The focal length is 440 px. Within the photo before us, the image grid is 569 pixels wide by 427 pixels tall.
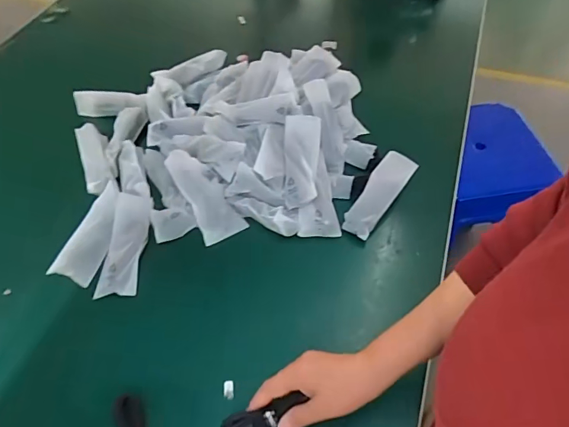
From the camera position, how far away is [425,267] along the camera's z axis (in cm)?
60.4

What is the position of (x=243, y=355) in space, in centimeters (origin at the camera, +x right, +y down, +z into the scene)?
(-5.1, 17.5, 54.0)

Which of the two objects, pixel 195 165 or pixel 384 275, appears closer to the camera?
pixel 384 275

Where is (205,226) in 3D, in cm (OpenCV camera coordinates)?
(-11.6, 1.9, 64.4)

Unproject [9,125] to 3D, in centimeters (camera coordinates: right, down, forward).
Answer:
(-62.0, -19.8, 98.5)

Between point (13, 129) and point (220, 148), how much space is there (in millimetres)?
605

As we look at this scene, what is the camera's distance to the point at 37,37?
39.86 inches

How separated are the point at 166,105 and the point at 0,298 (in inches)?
15.92

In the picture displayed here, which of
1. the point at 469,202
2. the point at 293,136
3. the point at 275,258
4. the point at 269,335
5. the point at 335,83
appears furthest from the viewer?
the point at 469,202

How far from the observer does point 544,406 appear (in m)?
0.187

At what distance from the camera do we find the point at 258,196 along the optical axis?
650mm

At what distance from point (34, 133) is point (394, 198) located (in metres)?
0.849

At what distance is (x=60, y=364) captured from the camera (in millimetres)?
532

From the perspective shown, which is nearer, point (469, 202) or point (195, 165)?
point (195, 165)

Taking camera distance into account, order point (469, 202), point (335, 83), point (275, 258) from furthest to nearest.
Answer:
point (469, 202)
point (335, 83)
point (275, 258)

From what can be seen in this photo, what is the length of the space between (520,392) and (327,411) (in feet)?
0.888

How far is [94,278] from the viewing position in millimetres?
601

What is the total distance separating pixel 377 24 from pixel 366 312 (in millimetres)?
929

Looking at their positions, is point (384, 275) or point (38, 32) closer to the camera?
point (384, 275)

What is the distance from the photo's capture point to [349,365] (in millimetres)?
443

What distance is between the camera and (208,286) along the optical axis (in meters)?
0.596

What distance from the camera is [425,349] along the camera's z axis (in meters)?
0.417

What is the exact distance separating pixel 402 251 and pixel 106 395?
1.379ft
